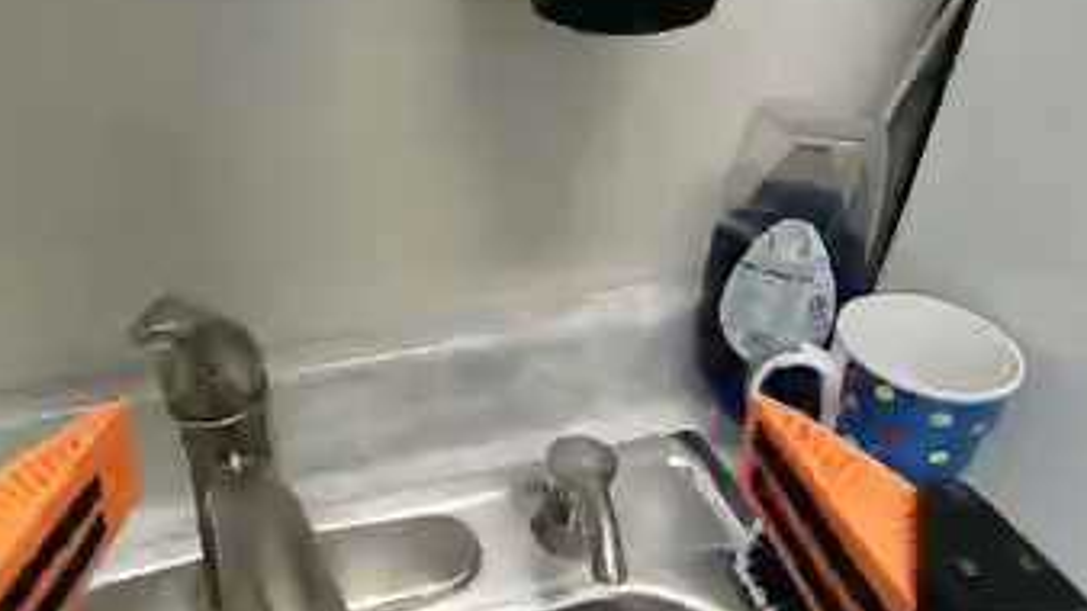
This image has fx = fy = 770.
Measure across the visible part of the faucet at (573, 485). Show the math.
Real span ≈ 7.3 cm
Edges: (569, 439), (580, 557)
Apparent span = √((580 - 569)² + (557 - 439)²) = 119 px
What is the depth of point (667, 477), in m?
0.518
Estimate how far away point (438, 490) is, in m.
0.509
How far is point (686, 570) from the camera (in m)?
0.460
